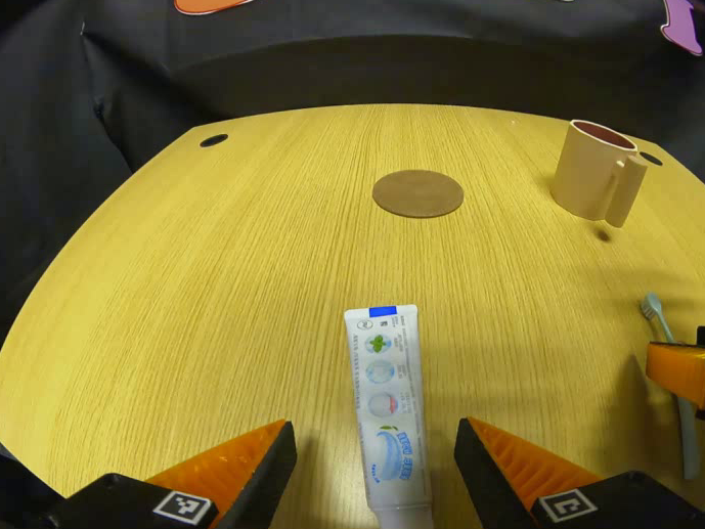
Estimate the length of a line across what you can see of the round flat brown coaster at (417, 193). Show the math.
Real size: about 8.6 cm
Opposite edges: (371, 193), (464, 193)
Size in pixels = 464 - 371 = 93 px
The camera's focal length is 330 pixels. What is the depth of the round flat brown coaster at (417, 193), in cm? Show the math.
Depth = focal length * real size / size in pixels = 330 * 8.6 / 93 = 30.5 cm
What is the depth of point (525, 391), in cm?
16.9
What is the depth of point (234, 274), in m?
0.24
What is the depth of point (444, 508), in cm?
13.1
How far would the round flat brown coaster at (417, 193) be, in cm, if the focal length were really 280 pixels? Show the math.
Depth = focal length * real size / size in pixels = 280 * 8.6 / 93 = 25.9 cm
